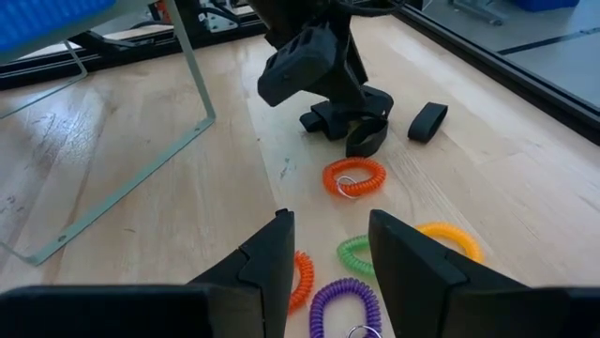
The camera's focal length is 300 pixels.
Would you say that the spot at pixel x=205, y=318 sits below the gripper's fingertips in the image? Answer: yes
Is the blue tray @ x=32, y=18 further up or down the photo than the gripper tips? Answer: up
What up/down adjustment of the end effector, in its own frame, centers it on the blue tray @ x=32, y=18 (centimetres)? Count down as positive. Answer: -7.9
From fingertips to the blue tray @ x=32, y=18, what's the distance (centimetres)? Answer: 22.4
